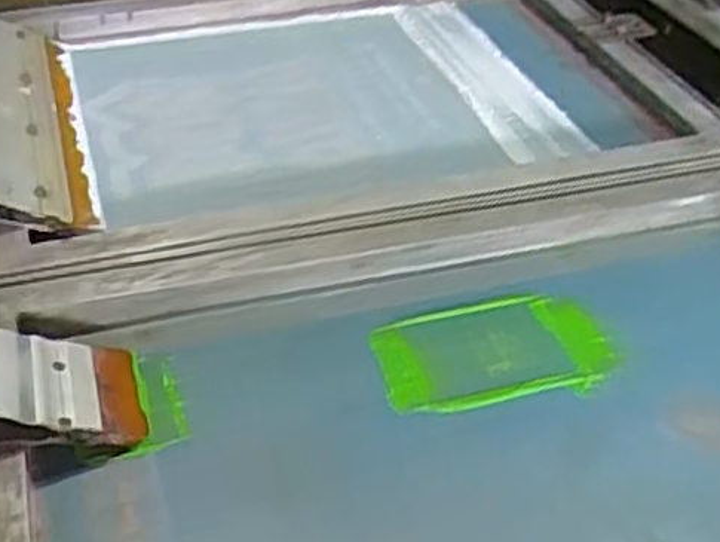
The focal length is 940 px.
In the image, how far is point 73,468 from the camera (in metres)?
0.57

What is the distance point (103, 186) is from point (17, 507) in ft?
1.17

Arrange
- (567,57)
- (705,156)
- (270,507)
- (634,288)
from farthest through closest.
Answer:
(567,57) → (705,156) → (634,288) → (270,507)

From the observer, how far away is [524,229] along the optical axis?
760mm

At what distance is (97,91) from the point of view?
0.94 m

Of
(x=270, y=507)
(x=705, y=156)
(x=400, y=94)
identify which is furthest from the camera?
(x=400, y=94)

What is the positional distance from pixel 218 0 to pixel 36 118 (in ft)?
1.08

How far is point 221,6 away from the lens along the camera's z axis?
3.538 ft

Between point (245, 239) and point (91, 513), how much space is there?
0.24m

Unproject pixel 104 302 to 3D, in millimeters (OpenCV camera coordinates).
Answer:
(-184, 22, 671)

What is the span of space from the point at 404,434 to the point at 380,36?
1.819 ft

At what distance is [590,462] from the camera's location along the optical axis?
60.3cm

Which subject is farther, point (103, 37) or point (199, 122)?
point (103, 37)

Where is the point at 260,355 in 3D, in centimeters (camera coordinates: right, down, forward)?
(-6.9, 5.9, 65.5)

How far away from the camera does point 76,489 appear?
1.861 ft

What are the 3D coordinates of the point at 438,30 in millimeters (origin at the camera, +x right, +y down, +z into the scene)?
(86, -264, 1039)

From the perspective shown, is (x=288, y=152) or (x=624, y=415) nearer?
(x=624, y=415)

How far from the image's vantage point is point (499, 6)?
112.1 cm

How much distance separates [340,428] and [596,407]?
0.17 meters

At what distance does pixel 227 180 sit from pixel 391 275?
0.20 metres

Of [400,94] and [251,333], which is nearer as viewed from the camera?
[251,333]

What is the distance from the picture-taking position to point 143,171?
838 mm

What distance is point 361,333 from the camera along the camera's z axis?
2.206 feet
